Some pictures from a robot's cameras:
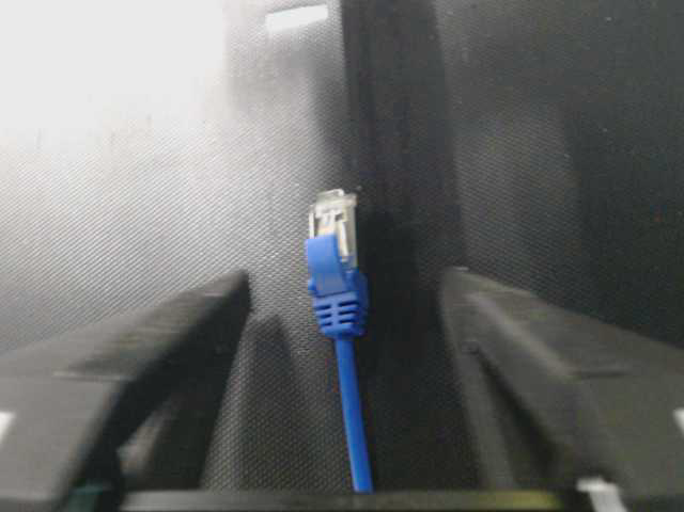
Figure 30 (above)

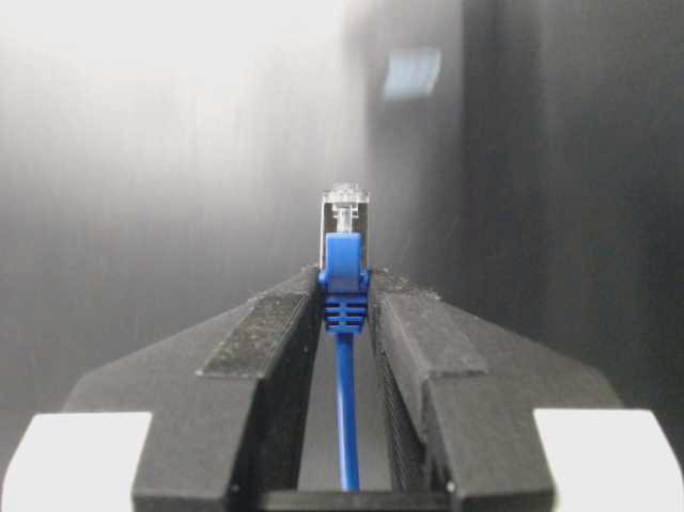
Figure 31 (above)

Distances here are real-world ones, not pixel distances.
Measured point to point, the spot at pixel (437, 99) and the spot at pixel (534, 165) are 4.2 cm apart.
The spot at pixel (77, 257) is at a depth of 25.6 cm.
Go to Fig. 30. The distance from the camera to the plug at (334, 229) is 15.7 cm.
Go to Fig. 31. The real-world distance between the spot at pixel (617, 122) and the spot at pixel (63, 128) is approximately 20.5 cm.
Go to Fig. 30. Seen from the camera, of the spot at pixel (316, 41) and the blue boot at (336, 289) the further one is the spot at pixel (316, 41).
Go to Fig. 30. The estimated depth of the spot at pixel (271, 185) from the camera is 17.5 cm.
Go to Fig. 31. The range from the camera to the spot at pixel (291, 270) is 24.8 cm.
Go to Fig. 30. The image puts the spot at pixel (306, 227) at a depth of 17.1 cm.
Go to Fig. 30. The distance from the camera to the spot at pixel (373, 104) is 17.6 cm.
